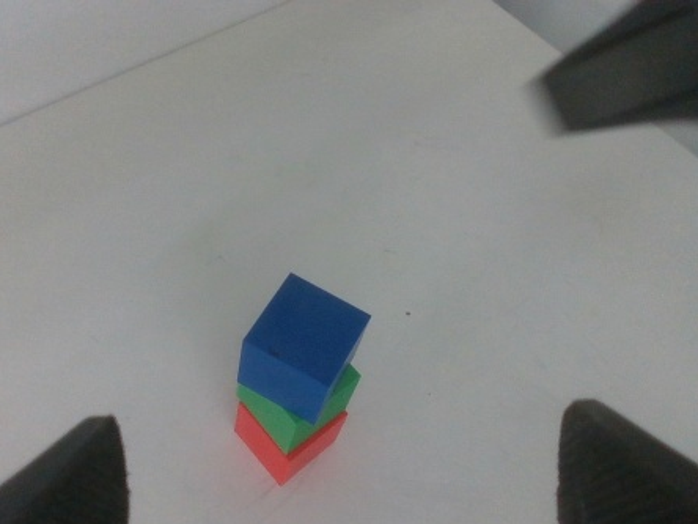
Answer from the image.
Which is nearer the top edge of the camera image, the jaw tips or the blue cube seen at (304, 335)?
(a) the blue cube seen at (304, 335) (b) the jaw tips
(a)
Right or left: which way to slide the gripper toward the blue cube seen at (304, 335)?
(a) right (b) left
(b)
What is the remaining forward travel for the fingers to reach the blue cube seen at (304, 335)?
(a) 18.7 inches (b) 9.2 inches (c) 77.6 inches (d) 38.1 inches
(b)
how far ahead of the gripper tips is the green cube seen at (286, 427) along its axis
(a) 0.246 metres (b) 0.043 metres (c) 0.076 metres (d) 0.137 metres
(a)
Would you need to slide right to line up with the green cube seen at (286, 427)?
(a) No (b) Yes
(a)
